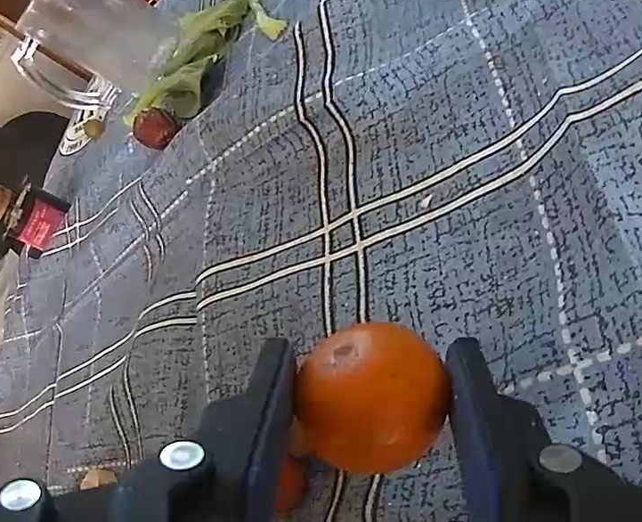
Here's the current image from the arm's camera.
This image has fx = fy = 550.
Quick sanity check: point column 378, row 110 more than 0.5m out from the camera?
no
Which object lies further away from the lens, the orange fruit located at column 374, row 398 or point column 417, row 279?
point column 417, row 279
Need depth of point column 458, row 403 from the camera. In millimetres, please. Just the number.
100
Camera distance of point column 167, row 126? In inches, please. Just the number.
14.8
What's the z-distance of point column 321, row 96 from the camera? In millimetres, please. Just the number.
244
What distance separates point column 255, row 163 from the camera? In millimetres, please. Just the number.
271
